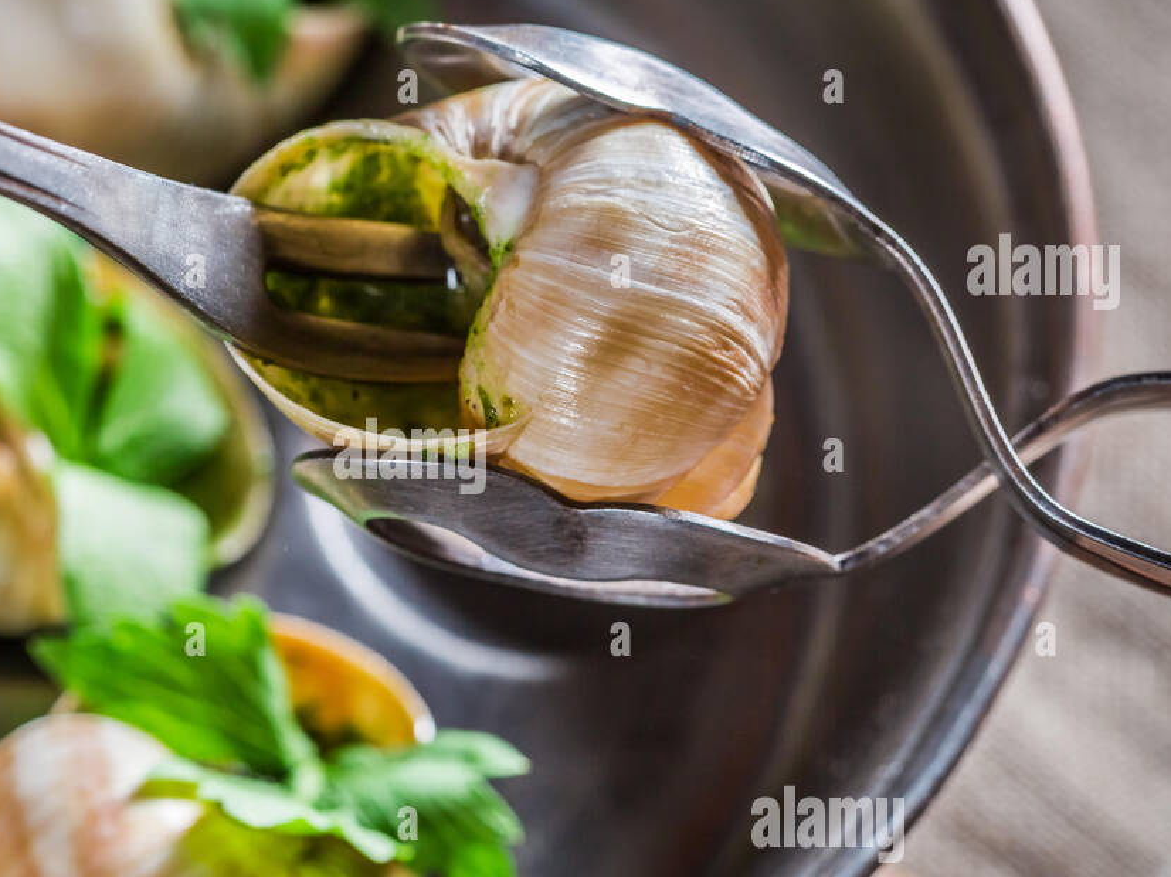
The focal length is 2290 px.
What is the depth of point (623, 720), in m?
0.227
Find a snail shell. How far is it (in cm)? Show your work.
Location: (589, 291)
Edge pixels: (329, 125), (766, 439)
Apparent size = √((766 − 329)² + (439 − 125)²) = 538 px
Real size ≈ 3.6 cm
Depth = focal length × real size ÷ apparent size = 2290 × 3.6 ÷ 538 = 15.3 cm
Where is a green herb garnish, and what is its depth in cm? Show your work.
Location: (279, 760)
Edge pixels: (43, 638), (512, 860)
Apparent size = √((512 − 43)² + (860 − 638)²) = 519 px
Real size ≈ 4.5 cm
Depth = focal length × real size ÷ apparent size = 2290 × 4.5 ÷ 519 = 19.9 cm
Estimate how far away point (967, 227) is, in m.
0.215
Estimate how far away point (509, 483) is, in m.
0.156
